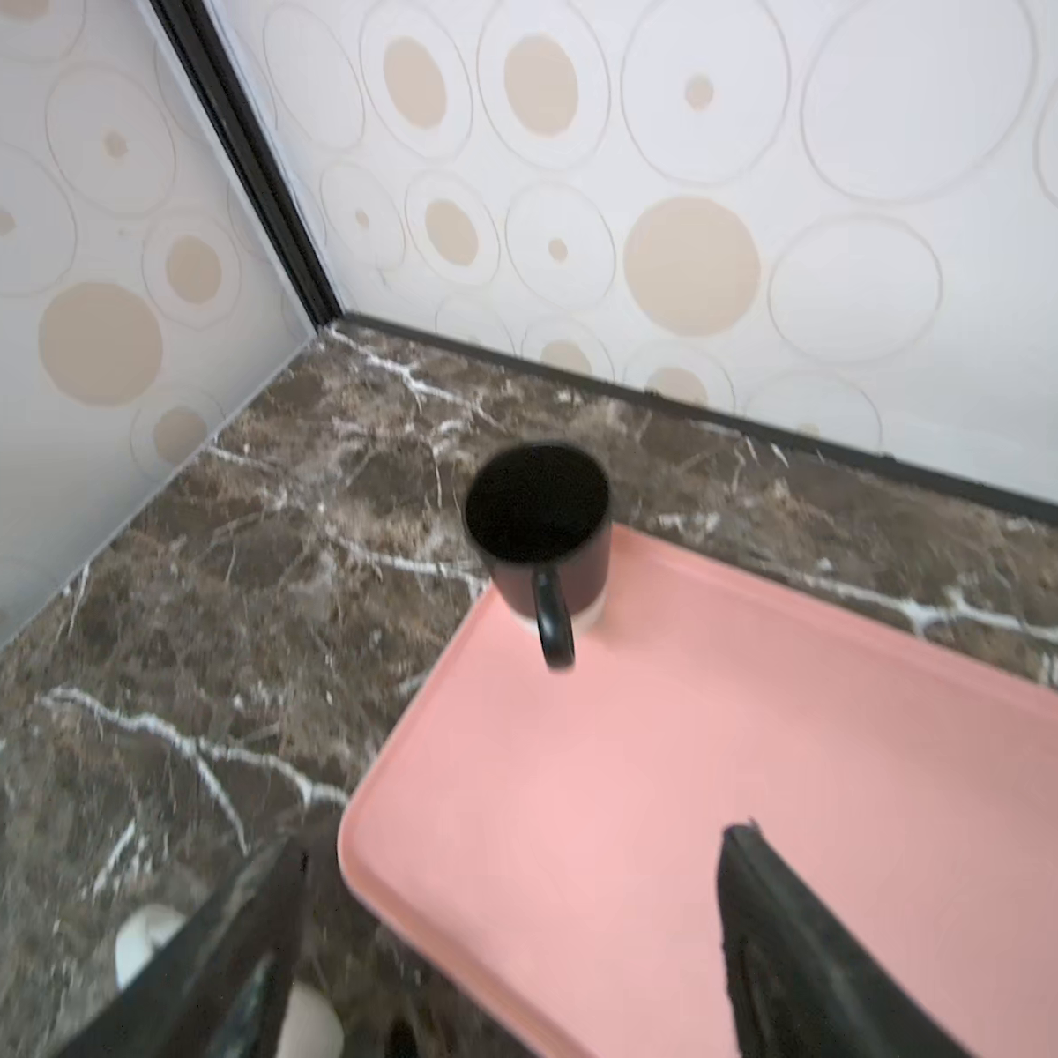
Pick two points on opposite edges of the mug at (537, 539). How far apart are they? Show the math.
True size ≈ 10.9 cm
Opposite edges: (537, 443), (537, 629)
Size in the image = 629 - 443 = 186 px
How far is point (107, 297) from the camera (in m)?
0.533
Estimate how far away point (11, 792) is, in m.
0.413
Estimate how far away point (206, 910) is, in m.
0.075
